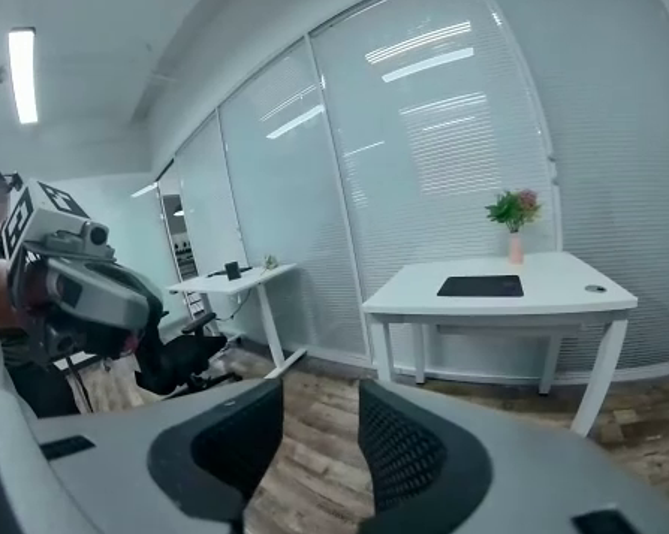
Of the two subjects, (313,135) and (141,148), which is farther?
(141,148)

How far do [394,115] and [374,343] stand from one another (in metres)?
1.20

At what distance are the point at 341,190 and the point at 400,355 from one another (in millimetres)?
1173

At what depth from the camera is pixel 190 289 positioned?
163.7 centimetres

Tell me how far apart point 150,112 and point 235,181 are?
3.37 metres

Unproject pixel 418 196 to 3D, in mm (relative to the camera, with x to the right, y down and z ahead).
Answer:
(462, -387, 1182)

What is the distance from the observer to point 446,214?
1.12 metres

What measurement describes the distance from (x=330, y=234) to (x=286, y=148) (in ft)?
2.43

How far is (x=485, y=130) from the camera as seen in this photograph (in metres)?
0.92

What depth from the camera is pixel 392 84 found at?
1078 mm

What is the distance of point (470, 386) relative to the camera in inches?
47.63

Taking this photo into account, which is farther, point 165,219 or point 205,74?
point 165,219

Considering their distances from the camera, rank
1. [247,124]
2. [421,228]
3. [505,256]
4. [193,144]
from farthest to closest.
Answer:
1. [193,144]
2. [247,124]
3. [421,228]
4. [505,256]

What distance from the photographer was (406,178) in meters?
1.19

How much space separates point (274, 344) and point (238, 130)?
6.304ft

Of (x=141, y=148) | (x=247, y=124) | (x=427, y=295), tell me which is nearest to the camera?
(x=427, y=295)

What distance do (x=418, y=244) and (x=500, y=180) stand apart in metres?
0.55

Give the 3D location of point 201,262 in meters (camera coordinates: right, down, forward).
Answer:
(-1.767, -0.062, 2.733)

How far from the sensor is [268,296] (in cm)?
207.0

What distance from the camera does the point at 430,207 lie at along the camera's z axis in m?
1.16

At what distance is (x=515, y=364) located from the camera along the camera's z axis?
1.08 m

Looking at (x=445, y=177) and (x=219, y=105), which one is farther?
(x=219, y=105)

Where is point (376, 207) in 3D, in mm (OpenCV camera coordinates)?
(252, -360, 1325)
